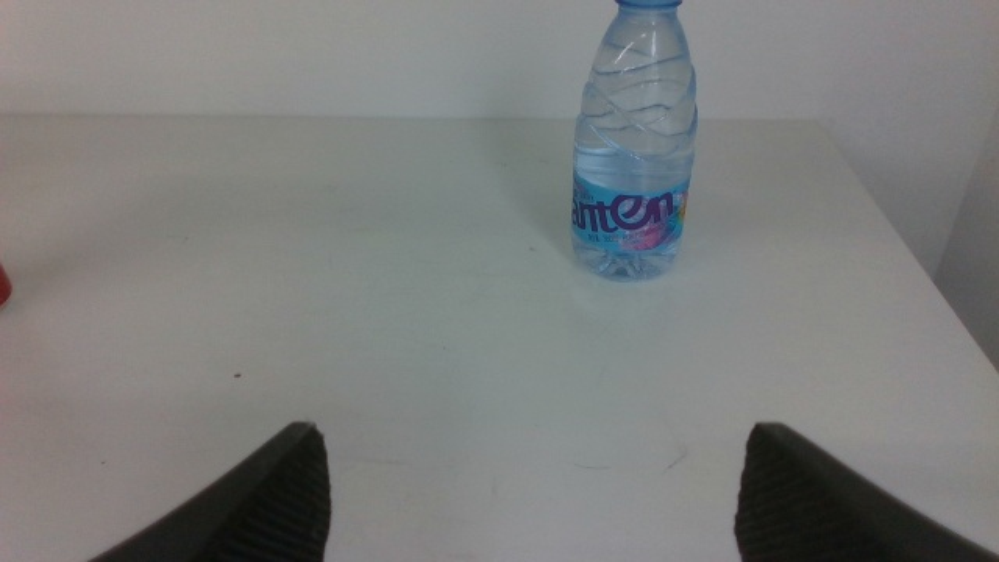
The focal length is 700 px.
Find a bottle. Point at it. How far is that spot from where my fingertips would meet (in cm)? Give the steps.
Where the fingertips would meet: pixel (538, 467), depth ≈ 11.9 cm
Bottle: pixel (636, 124), depth ≈ 35.5 cm
Ahead = object depth - fingertip depth = 35.5 - 11.9 = 23.6 cm
Right of the fingertips ≈ 6.2 cm
Down from the fingertips ≈ -11.0 cm
Distance = √(ahead² + right² + down²) = √(23.6² + 6.2² + (-11.0)²) = 26.8 cm
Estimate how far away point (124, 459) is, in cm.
30.8
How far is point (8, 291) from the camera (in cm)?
41.1
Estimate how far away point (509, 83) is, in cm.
60.5
